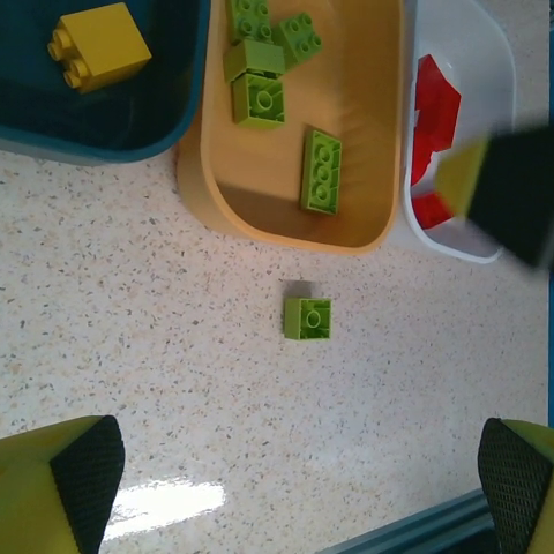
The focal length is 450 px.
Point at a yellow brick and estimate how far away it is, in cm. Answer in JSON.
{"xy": [98, 43], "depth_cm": 24.3}
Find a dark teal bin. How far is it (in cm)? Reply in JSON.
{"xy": [13, 103], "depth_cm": 24.4}
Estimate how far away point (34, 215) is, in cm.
25.2
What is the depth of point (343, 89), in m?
0.39
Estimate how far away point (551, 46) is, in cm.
69.4
